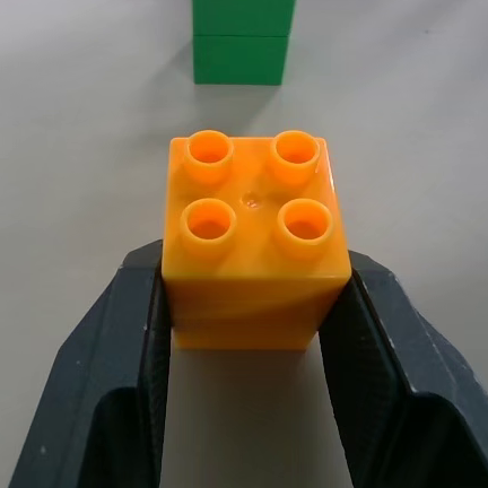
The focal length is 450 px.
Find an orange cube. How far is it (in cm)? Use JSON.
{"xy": [254, 261], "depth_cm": 7.6}
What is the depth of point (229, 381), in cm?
8.9
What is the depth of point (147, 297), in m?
0.071
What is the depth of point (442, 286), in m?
0.102
